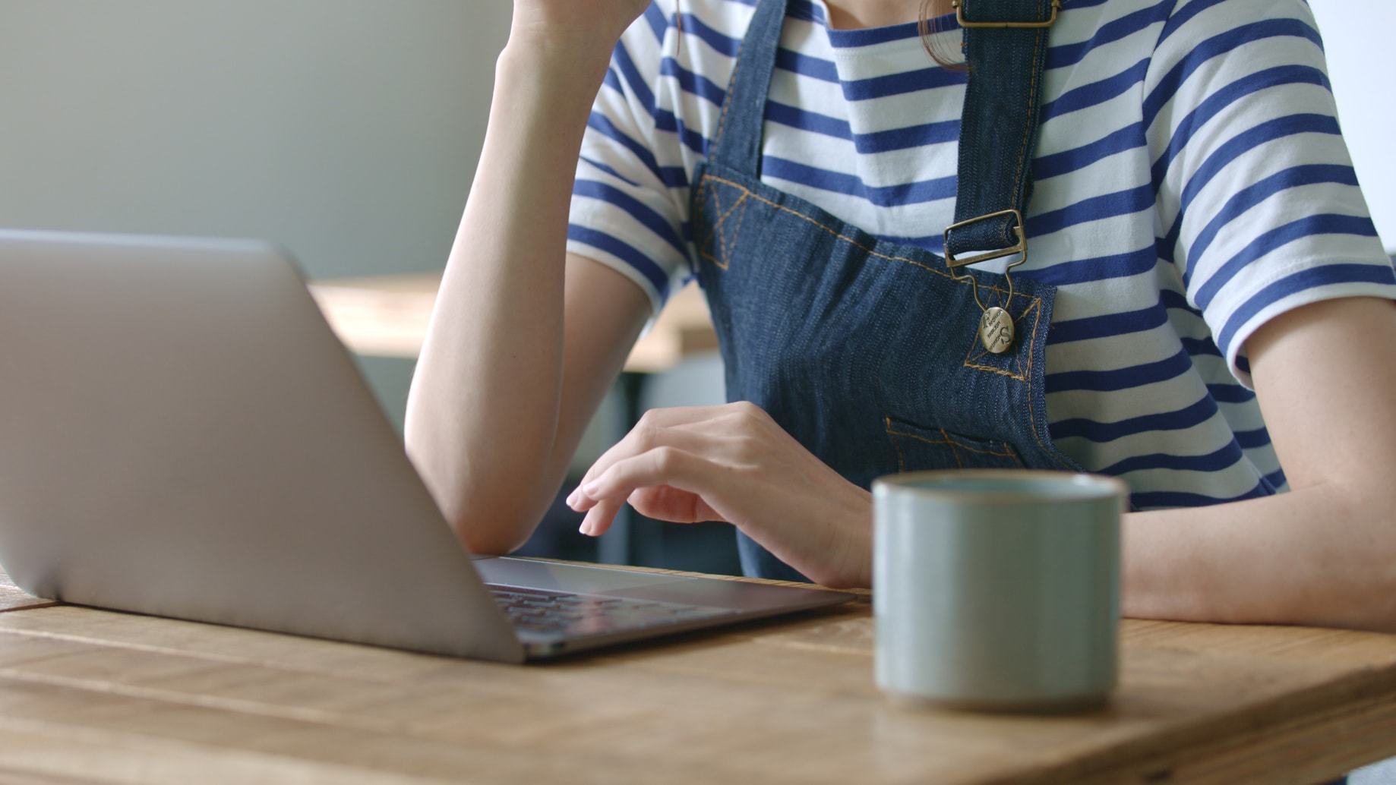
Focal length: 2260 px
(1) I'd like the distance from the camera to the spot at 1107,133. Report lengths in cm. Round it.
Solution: 114 cm
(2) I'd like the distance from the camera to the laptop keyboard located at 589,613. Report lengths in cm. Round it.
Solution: 92 cm
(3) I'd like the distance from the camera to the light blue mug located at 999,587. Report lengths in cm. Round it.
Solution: 78 cm
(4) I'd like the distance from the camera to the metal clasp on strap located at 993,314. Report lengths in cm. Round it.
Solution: 114 cm
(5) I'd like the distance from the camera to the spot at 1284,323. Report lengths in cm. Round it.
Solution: 103 cm
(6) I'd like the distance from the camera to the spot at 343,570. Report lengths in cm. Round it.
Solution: 88 cm
